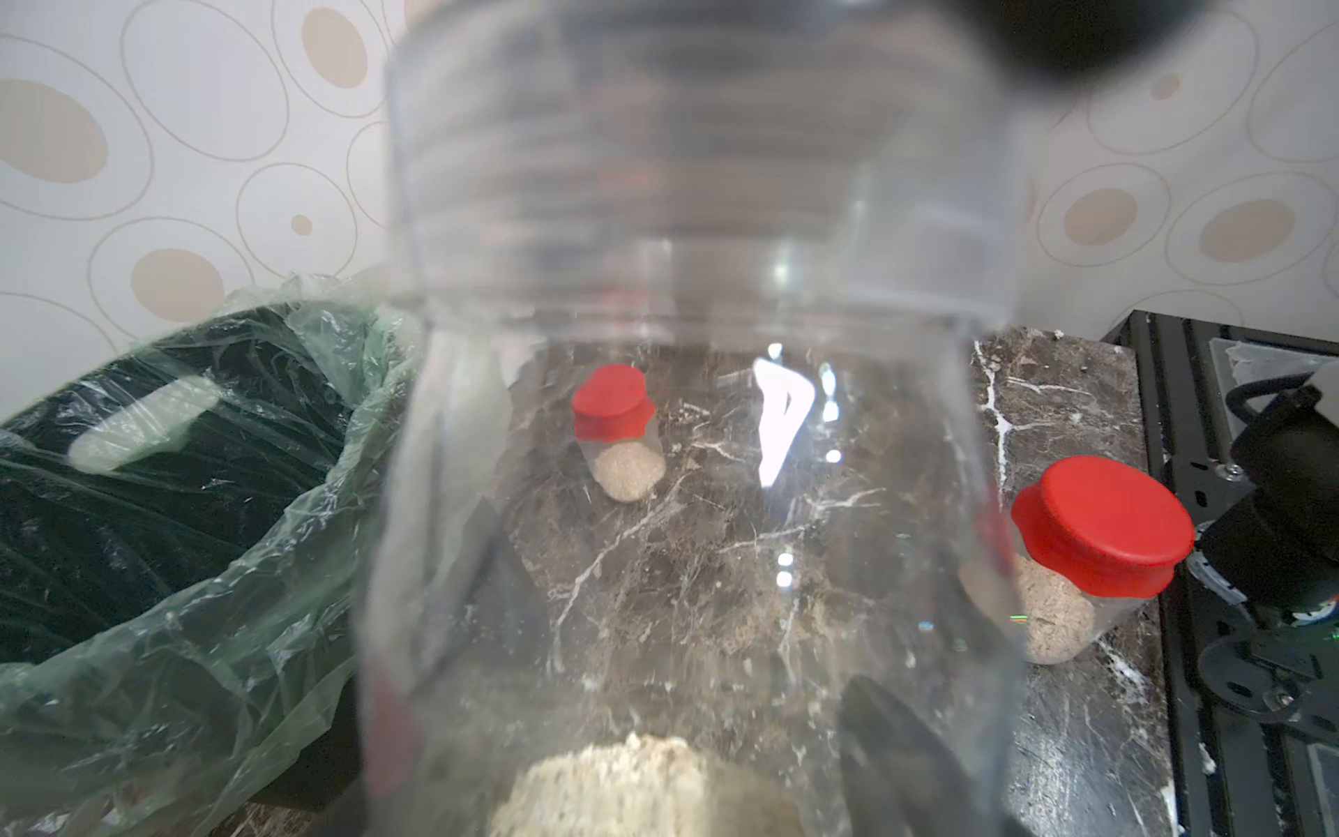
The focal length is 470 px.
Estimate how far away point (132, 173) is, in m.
0.366
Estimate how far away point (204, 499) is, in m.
0.277
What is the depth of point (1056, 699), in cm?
30.4
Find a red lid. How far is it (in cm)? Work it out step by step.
Position in the image: (1104, 527)
Edge pixels: (1070, 579), (1137, 469)
Apparent span = √((1137 - 1070)² + (579 - 469)²) = 129 px
Physical span ≈ 7.2 cm
Depth = focal length × physical span / apparent span = 470 × 7.2 / 129 = 26.2 cm
